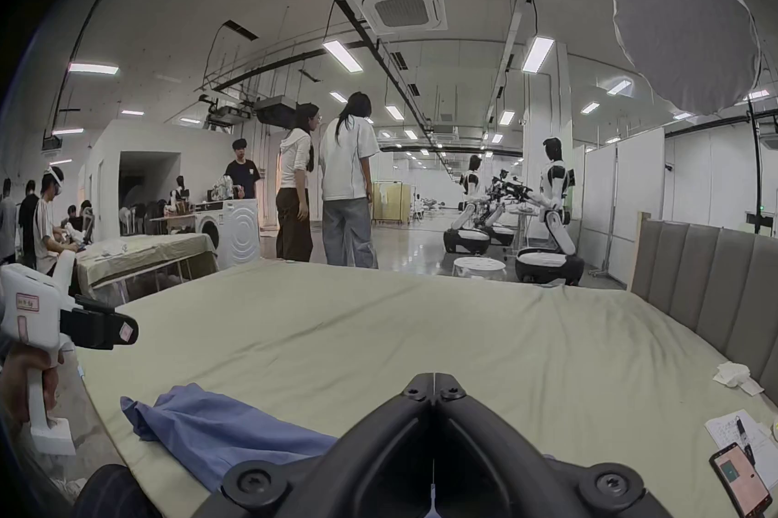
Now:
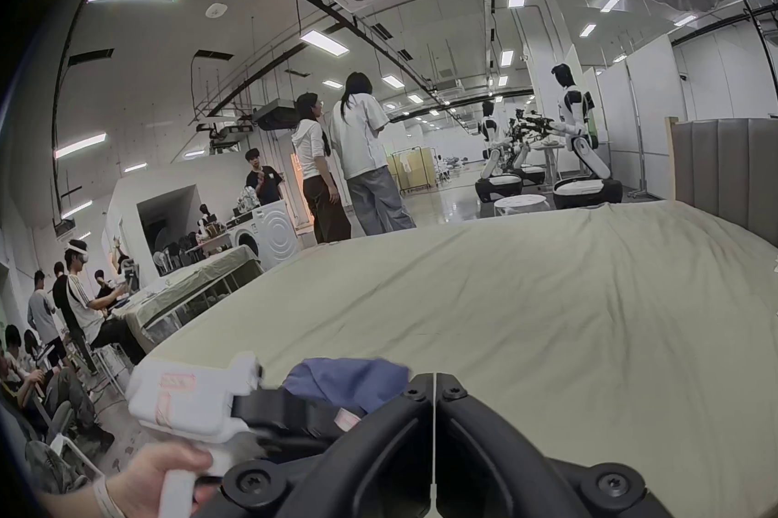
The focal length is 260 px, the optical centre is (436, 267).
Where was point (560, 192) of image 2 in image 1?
[522, 259]
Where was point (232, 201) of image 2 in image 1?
[208, 184]
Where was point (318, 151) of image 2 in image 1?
[300, 165]
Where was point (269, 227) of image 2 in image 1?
[235, 222]
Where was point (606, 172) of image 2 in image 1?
[572, 248]
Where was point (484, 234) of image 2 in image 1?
[434, 293]
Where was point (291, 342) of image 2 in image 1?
[226, 360]
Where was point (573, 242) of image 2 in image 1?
[516, 321]
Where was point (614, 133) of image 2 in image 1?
[589, 211]
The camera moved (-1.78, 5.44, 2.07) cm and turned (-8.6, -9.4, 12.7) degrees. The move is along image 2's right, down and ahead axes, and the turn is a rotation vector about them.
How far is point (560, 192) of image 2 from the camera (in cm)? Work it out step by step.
Same point in image 1: (522, 259)
Lens distortion: too large to triangulate
Depth by eye ~ 227.0 cm
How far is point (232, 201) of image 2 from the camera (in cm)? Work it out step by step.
Same point in image 1: (208, 184)
Lens distortion: too large to triangulate
Depth by eye ~ 570.0 cm
